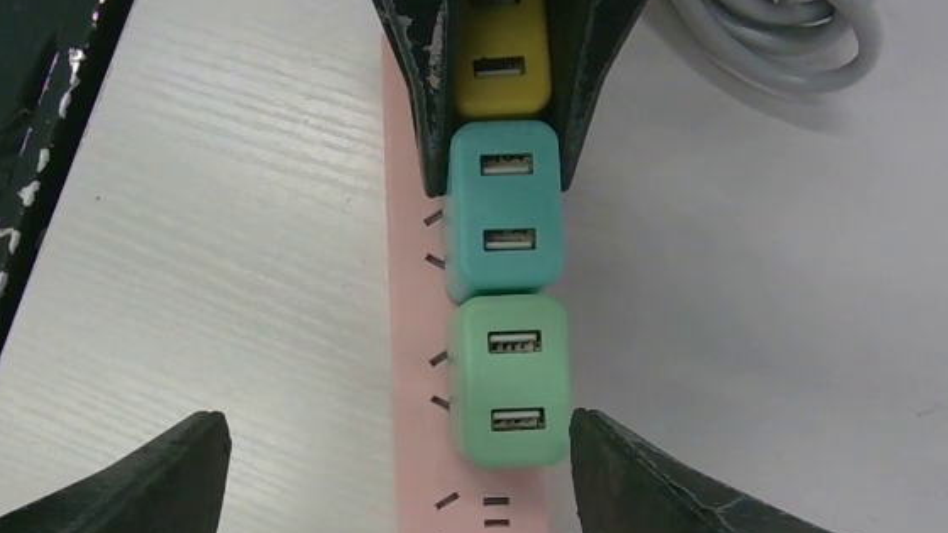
Of the teal USB plug seen at (503, 219) and the yellow plug seen at (503, 46), the object located farther from the end-effector's fingertips is the yellow plug.
For the yellow plug seen at (503, 46) versus the pink socket strip seen at (473, 525) in the camera frame, the vertical direction is up.
In the image, the sideways direction toward the pink socket strip seen at (473, 525) for the gripper is right.
